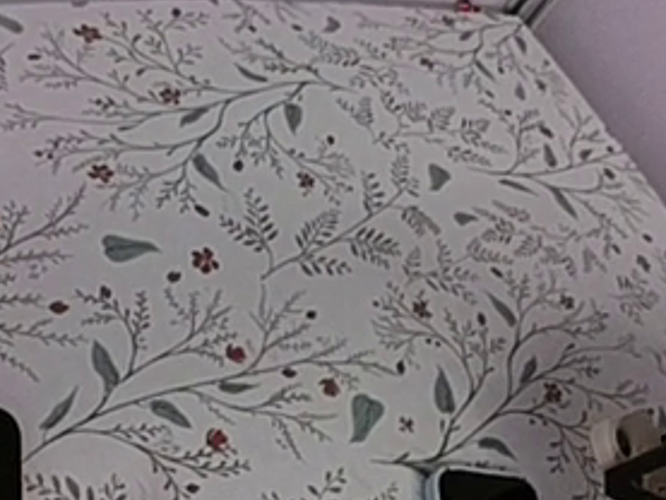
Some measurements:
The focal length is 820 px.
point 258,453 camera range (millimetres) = 404
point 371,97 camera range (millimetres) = 631
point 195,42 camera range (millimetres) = 578
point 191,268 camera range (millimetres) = 456
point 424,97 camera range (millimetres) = 666
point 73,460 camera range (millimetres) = 358
